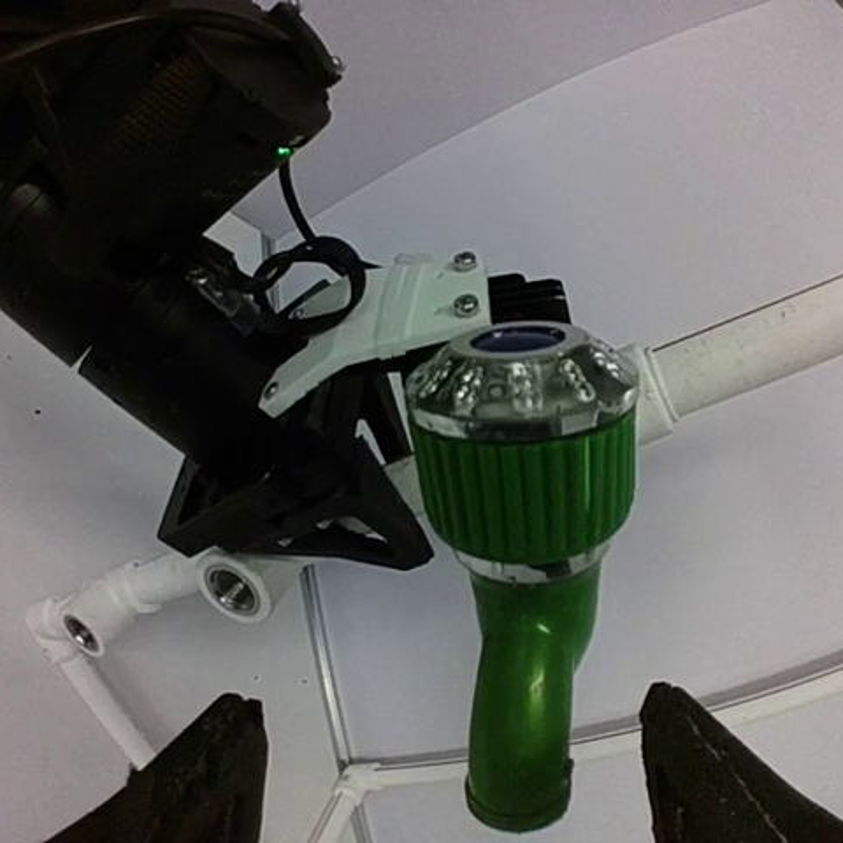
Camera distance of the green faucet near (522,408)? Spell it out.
eight centimetres

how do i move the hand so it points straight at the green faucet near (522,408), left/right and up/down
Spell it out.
right one centimetre, then up five centimetres

